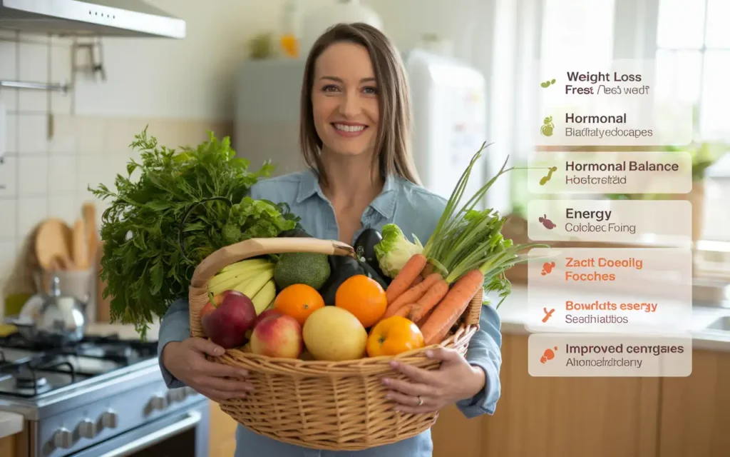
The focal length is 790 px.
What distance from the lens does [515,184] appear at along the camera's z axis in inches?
143

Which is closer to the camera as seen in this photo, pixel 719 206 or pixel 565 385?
pixel 565 385

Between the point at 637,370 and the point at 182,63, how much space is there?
1897mm

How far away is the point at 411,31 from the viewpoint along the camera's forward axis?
13.1 feet

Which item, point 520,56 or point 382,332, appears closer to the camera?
point 382,332

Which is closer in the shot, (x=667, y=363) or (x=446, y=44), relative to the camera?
(x=667, y=363)

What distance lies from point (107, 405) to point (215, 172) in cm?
82

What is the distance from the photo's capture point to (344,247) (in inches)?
45.9

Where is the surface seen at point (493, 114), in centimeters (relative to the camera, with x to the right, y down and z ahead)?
(62, -55, 381)

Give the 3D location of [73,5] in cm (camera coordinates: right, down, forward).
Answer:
(-69, -53, 188)

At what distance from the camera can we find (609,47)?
3578 mm

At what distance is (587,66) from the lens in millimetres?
3594

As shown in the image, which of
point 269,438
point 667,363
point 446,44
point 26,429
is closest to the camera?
point 269,438

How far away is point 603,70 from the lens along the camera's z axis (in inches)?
139

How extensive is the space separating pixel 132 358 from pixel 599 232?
1.71 m

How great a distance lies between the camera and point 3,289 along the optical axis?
7.41 feet

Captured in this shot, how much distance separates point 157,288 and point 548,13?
9.66 feet

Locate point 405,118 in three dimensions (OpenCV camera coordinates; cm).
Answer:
(7, -20, 145)

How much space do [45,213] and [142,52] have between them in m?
0.68

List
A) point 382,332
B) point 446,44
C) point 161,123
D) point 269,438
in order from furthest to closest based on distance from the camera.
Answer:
point 446,44
point 161,123
point 269,438
point 382,332

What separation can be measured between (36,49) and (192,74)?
743 mm

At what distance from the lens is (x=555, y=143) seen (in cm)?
332

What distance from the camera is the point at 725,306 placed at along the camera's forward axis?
2.62 m
